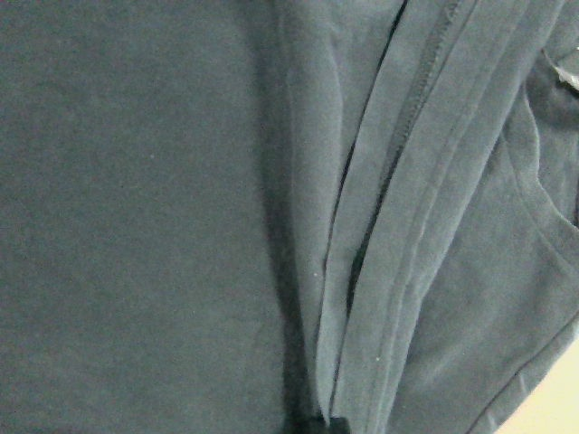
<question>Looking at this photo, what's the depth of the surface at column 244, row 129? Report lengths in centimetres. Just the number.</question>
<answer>16.0</answer>
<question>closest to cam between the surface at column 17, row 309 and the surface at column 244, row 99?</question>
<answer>surface at column 17, row 309</answer>
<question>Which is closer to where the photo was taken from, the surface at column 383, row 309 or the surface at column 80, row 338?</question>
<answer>surface at column 80, row 338</answer>
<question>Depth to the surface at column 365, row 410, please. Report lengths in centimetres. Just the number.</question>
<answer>16.1</answer>
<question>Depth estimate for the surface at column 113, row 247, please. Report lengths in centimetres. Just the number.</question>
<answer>14.5</answer>
